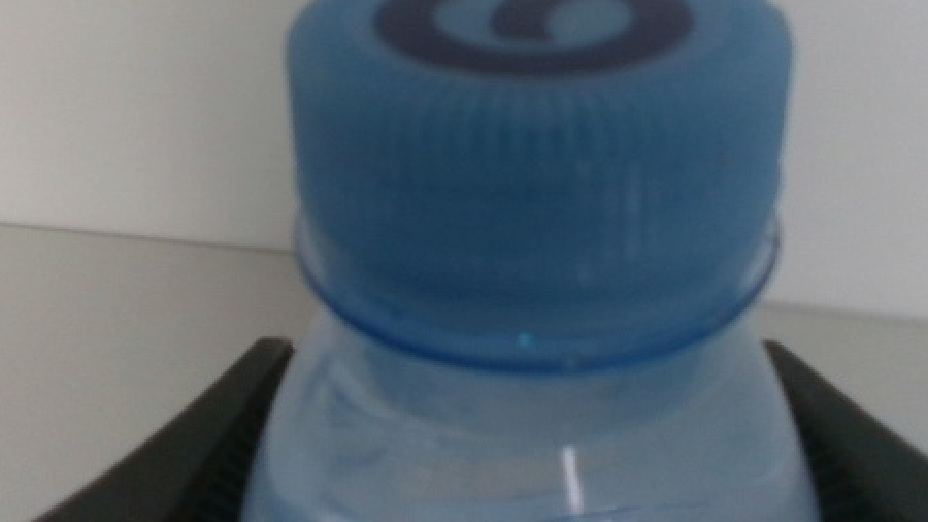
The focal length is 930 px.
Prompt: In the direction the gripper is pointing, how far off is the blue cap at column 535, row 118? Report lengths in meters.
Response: About 0.23 m.

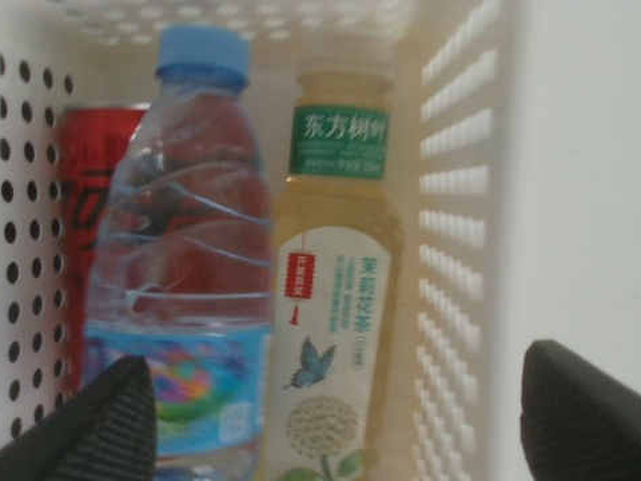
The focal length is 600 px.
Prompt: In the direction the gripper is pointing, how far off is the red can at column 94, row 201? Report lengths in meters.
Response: About 0.13 m.

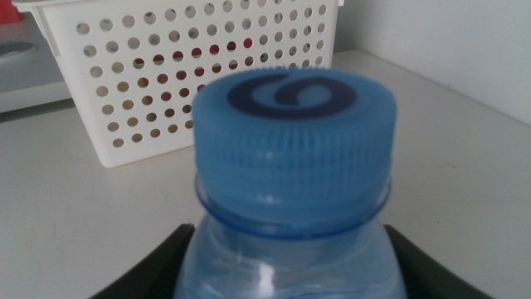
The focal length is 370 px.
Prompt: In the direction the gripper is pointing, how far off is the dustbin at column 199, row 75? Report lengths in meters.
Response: About 0.22 m.

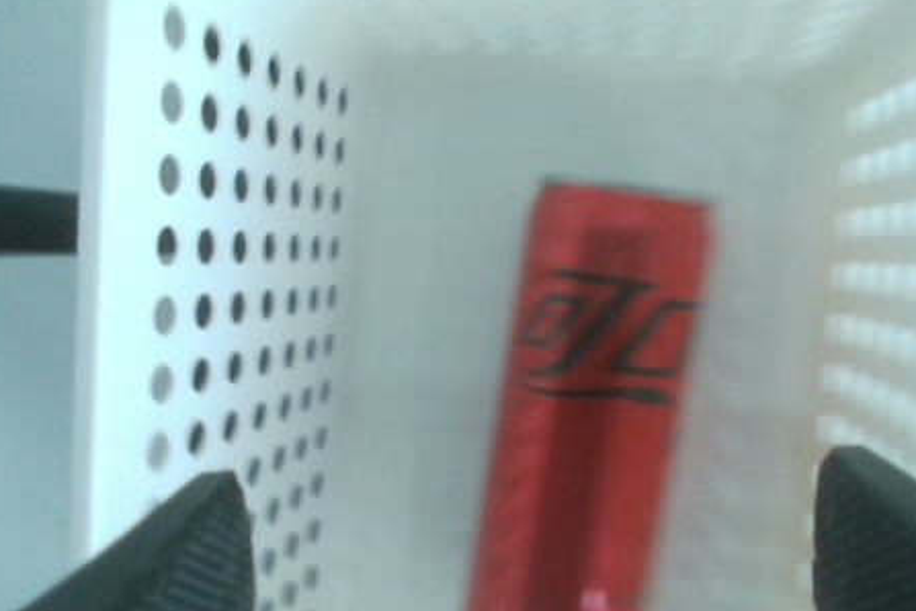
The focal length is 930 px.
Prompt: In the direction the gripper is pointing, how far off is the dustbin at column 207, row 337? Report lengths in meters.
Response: About 0.09 m.

